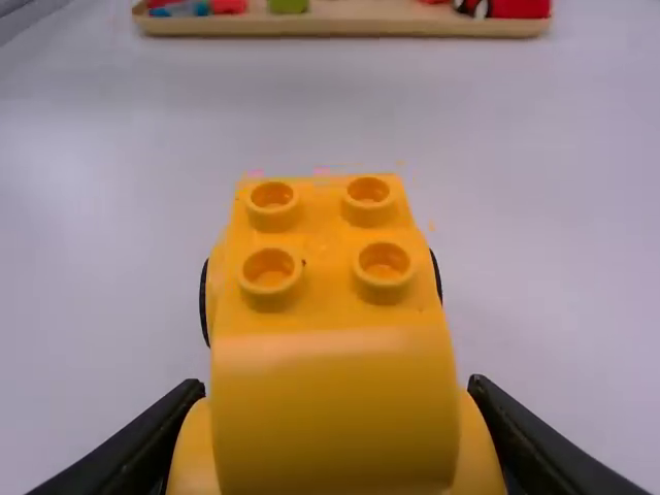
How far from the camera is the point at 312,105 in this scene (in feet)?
0.856

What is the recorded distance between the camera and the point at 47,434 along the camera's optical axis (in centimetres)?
11.2

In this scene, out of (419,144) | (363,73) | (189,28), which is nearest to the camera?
(419,144)

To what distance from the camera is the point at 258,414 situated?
0.053m

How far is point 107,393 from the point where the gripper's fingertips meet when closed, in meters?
0.073

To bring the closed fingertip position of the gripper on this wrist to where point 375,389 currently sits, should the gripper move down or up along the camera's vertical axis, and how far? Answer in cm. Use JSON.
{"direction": "up", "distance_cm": 1.7}

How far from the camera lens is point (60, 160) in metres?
0.212

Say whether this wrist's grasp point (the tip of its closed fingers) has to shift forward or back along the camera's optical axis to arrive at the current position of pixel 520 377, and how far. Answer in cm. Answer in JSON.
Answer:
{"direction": "forward", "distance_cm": 2.1}

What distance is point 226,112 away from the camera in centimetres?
25.3

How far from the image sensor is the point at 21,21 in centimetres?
36.3

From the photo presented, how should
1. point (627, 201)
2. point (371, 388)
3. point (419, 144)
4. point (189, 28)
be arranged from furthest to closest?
point (189, 28) → point (419, 144) → point (627, 201) → point (371, 388)

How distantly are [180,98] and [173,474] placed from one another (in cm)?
25.6

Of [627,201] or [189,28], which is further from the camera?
[189,28]

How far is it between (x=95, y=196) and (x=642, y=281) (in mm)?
238

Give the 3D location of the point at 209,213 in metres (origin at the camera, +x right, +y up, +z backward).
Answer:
(-0.055, 0.017, -0.182)

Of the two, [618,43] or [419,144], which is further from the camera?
[618,43]

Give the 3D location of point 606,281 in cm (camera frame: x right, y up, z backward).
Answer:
(10.6, -1.1, -15.4)

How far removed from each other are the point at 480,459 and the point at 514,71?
0.315 m

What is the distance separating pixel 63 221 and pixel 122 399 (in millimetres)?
99

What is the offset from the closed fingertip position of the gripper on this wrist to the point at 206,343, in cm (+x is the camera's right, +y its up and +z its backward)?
(-3.9, 0.7, -2.9)

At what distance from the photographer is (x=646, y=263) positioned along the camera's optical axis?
16.1 centimetres

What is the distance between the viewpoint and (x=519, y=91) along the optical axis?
0.281 meters

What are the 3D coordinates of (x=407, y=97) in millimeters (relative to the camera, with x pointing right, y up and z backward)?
(51, 104, -271)

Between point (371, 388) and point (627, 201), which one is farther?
point (627, 201)

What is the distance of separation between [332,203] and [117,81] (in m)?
0.285

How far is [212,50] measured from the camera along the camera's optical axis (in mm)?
332

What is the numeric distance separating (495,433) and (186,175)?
0.180 meters
